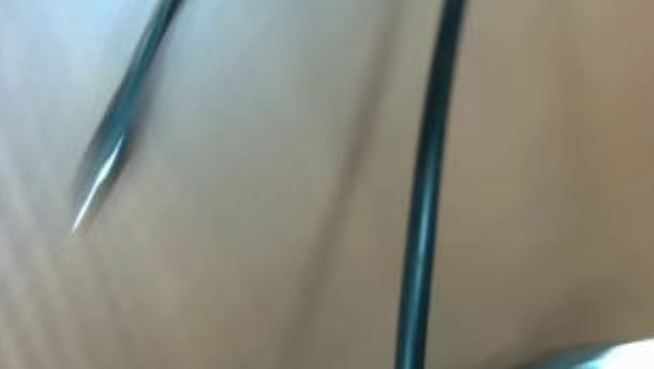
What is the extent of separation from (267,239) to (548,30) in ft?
0.330

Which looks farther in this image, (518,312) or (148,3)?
(518,312)

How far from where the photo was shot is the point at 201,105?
18.0 centimetres

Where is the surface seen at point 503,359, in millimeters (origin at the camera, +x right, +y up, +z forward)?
(52, -52, 198)

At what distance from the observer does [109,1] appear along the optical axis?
17.5cm

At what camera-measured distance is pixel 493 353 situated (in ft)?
0.647

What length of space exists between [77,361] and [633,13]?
0.183 m

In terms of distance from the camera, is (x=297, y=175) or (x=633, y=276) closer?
(x=297, y=175)

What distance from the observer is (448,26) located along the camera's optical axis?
0.628 ft

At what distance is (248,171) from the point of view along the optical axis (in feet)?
0.599

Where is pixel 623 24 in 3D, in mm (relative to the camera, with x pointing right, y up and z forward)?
(90, 49, 202)

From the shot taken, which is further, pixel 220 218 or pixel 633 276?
pixel 633 276

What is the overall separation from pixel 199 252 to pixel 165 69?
46 mm

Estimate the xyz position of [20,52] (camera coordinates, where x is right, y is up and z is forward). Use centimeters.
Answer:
(-7.1, 3.1, 17.2)

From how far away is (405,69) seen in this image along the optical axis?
0.190m

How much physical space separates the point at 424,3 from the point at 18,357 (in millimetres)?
137

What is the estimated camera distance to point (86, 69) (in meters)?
0.175

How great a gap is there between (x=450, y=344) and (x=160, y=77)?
0.106 m

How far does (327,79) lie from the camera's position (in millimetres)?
186

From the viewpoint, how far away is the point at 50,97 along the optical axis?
173 mm

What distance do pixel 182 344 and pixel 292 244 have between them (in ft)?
0.124
